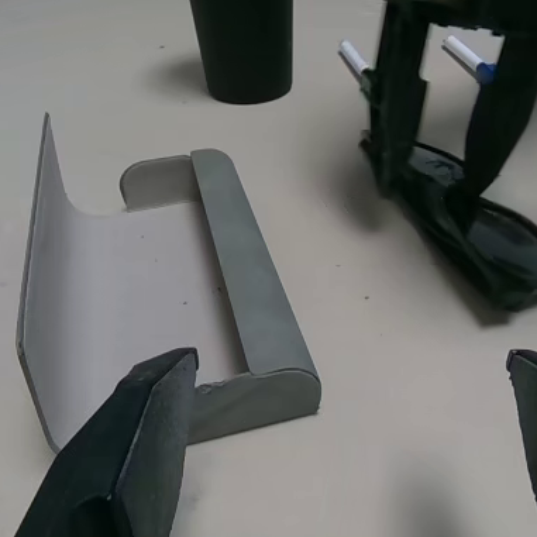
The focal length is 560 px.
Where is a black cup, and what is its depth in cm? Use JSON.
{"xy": [243, 48], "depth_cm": 35.2}
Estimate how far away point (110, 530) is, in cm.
7.9
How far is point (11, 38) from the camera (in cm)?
49.7
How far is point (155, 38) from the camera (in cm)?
48.7
